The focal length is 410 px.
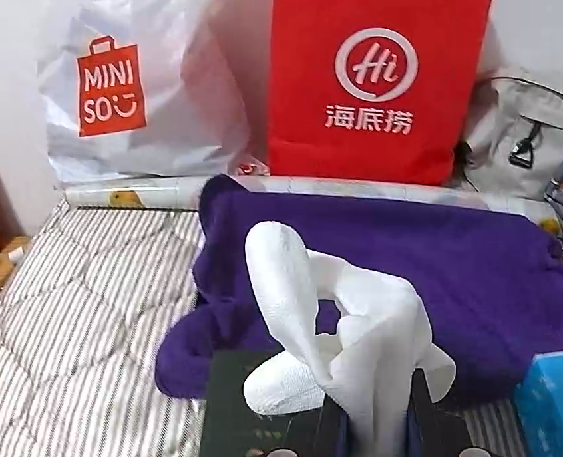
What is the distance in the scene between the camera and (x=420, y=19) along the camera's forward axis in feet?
1.21

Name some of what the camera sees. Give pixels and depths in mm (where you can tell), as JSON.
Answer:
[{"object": "purple towel", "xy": [415, 273]}, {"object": "dark green box", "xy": [241, 426], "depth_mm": 204}, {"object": "red paper bag", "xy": [375, 74], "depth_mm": 411}, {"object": "white Miniso bag", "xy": [135, 54], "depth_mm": 363}, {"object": "grey bag", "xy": [522, 134], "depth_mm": 440}, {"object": "striped bed", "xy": [68, 346], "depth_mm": 318}]

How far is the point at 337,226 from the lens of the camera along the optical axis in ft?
1.36

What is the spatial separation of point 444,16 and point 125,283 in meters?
0.41

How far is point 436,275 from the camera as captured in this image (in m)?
0.37

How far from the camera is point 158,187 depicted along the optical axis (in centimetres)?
44.3

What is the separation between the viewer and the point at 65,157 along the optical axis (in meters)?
0.45

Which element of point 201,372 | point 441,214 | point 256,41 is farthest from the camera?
point 256,41

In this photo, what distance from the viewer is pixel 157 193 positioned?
1.457 ft

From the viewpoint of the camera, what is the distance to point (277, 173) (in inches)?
19.85

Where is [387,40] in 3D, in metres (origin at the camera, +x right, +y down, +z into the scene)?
(0.100, -0.200, 0.387)

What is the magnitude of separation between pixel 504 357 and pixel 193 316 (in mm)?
252

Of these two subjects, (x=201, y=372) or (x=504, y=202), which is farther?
(x=504, y=202)

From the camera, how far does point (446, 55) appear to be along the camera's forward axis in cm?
38.8

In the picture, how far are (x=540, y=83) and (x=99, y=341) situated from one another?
1.774ft

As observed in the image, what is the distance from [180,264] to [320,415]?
1.059 ft

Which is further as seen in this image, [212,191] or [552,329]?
[212,191]

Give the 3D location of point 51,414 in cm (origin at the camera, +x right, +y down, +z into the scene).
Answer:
(-19.3, 13.5, 26.6)
